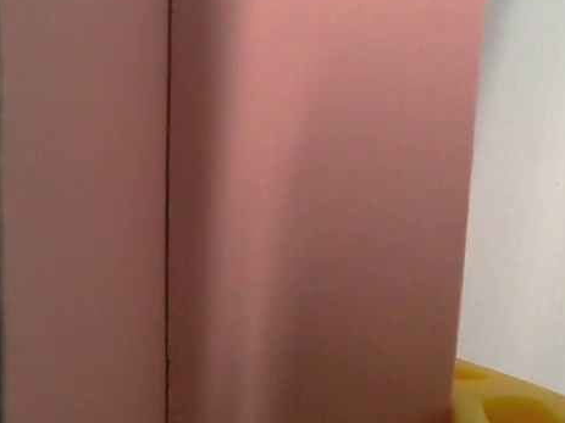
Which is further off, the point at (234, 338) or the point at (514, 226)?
The point at (514, 226).
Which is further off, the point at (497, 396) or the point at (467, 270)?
The point at (467, 270).
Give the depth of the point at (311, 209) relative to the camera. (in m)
0.06 metres.
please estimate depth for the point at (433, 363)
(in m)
0.07 metres.
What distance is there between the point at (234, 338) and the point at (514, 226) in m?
0.21 metres.
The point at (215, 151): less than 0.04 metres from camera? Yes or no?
No.
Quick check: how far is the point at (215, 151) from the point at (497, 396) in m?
0.06 metres.
